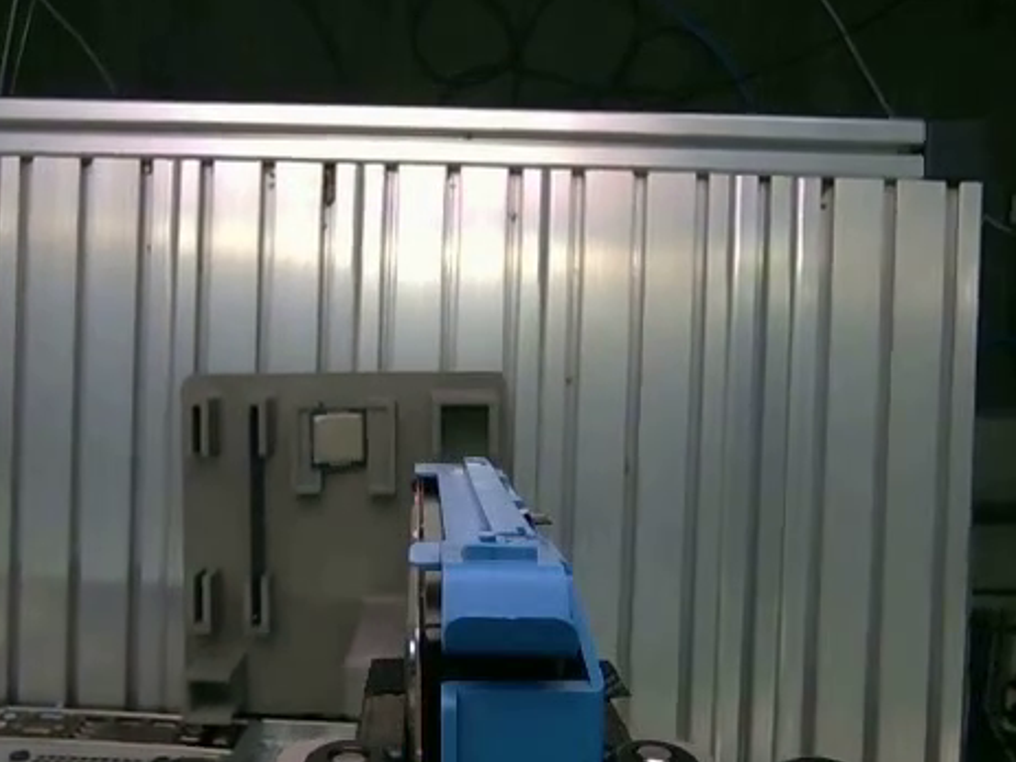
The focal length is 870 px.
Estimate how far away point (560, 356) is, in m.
0.558
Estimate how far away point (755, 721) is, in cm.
55.5
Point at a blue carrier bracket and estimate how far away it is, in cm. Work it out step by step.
Pixel: (523, 679)
Edge pixels: (444, 676), (597, 661)
Span in the image = √((597 − 444)² + (676 − 661)²) = 154 px
True span ≈ 2.1 cm
Distance from the camera = focal length × true span / span in the image = 870 × 2.1 / 154 = 11.9 cm
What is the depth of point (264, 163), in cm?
56.4
